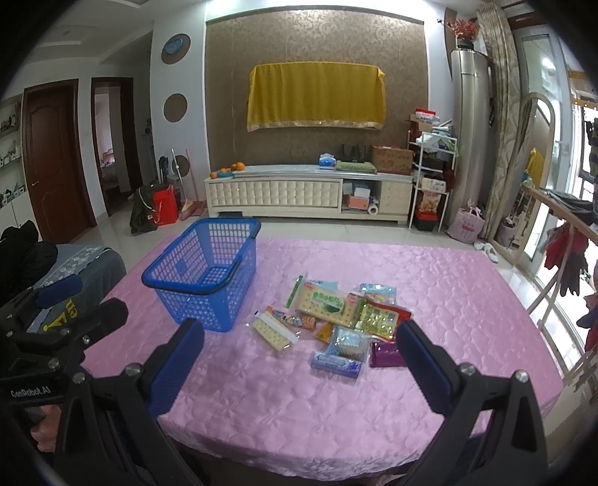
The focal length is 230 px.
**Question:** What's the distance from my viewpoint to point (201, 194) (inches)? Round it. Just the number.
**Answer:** 84

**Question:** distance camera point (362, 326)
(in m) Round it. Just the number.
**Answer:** 0.39

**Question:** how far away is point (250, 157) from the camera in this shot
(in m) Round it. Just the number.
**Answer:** 1.95

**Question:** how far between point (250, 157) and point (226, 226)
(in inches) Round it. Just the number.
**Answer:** 65

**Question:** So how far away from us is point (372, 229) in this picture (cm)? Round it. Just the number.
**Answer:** 172

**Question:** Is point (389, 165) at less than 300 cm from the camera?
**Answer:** Yes

